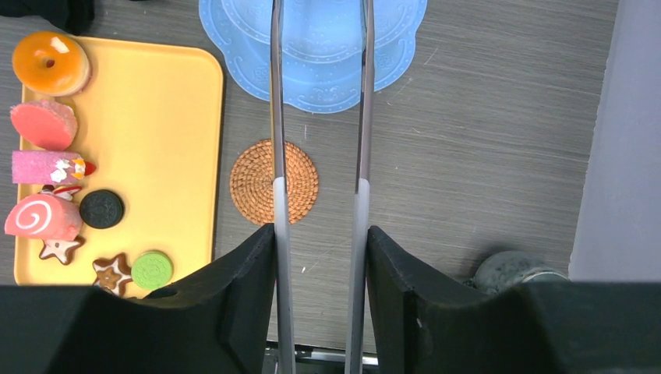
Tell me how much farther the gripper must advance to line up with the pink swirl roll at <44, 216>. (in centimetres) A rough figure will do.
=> 13
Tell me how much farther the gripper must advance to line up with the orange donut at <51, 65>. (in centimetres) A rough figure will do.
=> 26
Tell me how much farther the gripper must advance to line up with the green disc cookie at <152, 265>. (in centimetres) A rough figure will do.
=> 11
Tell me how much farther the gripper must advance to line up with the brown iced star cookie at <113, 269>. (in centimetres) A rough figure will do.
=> 10
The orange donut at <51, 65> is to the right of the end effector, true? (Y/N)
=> N
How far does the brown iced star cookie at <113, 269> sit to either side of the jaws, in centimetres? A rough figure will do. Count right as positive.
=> -25
